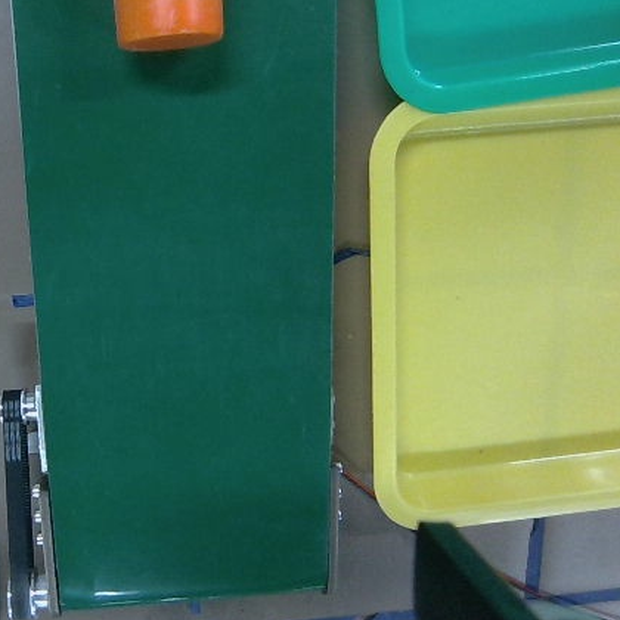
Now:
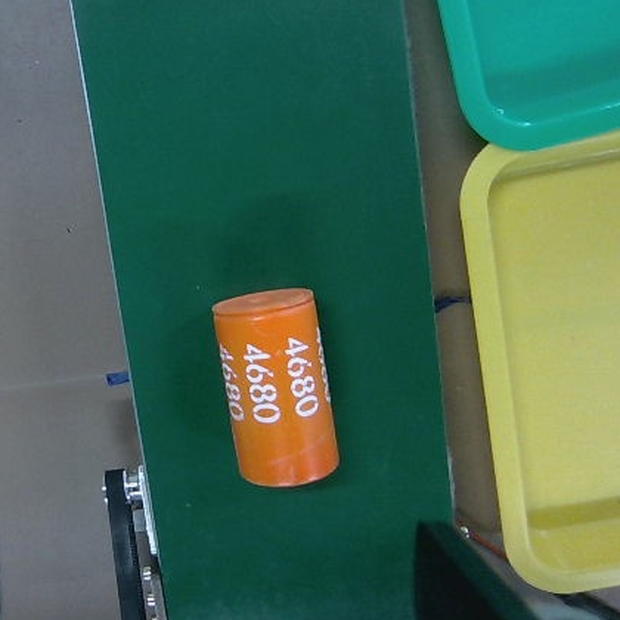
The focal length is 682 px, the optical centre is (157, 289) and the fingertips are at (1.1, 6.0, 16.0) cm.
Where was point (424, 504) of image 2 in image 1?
[306, 442]
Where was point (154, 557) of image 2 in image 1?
[44, 474]
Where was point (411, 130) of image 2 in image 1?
[330, 78]
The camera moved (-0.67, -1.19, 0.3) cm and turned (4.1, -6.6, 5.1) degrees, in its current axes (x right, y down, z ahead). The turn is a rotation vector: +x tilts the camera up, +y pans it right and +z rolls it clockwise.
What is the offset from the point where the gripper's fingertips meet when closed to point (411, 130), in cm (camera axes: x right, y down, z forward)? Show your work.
In image 1: (330, 78)
Lens distortion: small
Corrected for the turn = (330, 78) rotated by (-4.1, 6.6, -5.1) degrees = (394, 106)
Shift in y = 106 − 130 = -24 px
Pixels from centre = 106 − 289 = -183 px
Depth = (focal length × move down − pixels from centre × move ahead) / shift = (682 × (-1.19) − (-183) × 0.3) / (-24) = (-811.58 − (-54.9)) / (-24) = -756.68 / (-24) = 31.5 cm
Right of the camera = (x − centre x) × depth / focal length = (411 − 157) × 31.5 / 682 = 11.7 cm
Down from the camera = (y − centre y) × depth / focal length = (130 − 289) × 31.5 / 682 = -7.3 cm
From the fingertips = (right, down, depth) − fingertips = (11.7, -7.3, 31.5) − (1.1, 6.0, 16.0) = (10.6, -13.3, 15.5) cm
Between the fingers? no
